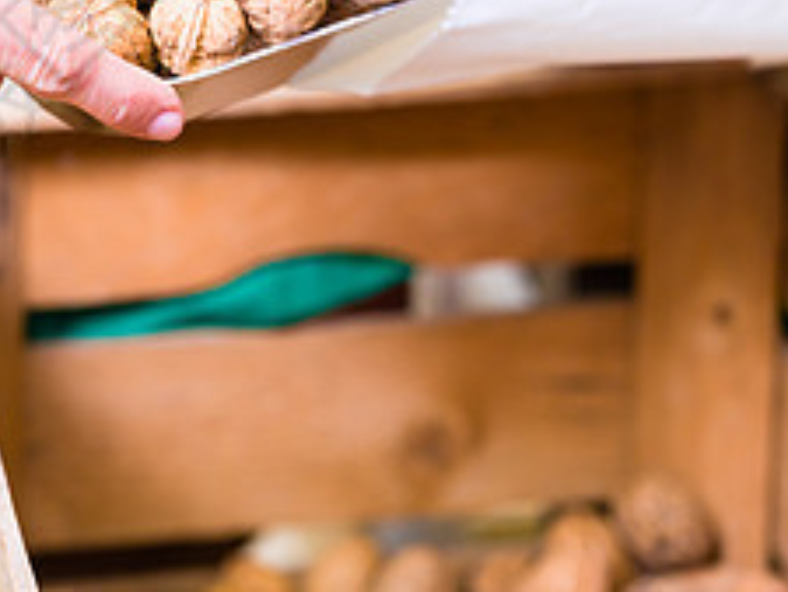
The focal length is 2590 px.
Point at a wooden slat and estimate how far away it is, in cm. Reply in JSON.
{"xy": [330, 190], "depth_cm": 98.2}
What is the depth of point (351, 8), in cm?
76.0
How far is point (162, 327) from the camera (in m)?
1.01
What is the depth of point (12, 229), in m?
0.97
